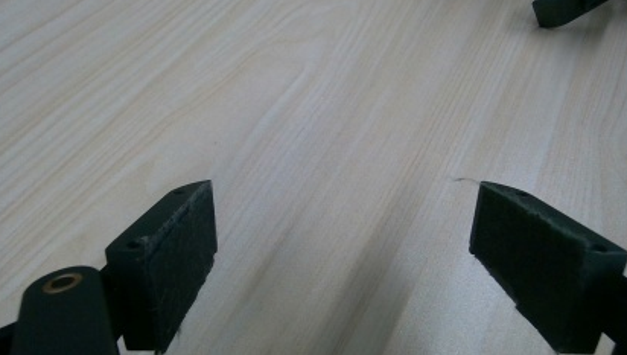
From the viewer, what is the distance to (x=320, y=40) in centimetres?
18.3

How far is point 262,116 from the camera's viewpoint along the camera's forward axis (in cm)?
16.0

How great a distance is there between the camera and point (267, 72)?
17.1 cm

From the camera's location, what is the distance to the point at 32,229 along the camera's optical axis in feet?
0.44

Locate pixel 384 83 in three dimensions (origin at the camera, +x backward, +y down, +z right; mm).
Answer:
(-171, -49, 37)

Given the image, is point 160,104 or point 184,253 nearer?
point 184,253

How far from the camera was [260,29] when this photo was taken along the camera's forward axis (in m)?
0.18

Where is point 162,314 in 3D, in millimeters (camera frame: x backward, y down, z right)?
(-67, 28, -31)

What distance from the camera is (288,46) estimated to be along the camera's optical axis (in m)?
0.18

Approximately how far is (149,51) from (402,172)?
0.15 meters

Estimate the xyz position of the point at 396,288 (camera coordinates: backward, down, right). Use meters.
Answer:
(-0.127, 0.043, 0.032)

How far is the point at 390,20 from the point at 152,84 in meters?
0.14

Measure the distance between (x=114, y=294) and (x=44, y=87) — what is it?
0.15m

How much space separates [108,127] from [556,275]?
176 millimetres

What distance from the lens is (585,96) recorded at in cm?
17.1

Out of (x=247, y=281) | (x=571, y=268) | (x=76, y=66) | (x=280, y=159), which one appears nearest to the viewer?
(x=571, y=268)

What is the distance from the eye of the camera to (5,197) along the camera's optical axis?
13.9cm

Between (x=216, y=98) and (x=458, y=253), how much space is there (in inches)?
5.17

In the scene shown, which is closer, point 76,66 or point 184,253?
point 184,253

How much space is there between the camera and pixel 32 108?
0.518 feet

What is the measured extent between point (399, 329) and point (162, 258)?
0.09m

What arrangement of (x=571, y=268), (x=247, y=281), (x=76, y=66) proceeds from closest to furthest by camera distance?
(x=571, y=268)
(x=247, y=281)
(x=76, y=66)

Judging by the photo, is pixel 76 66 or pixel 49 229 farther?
pixel 76 66
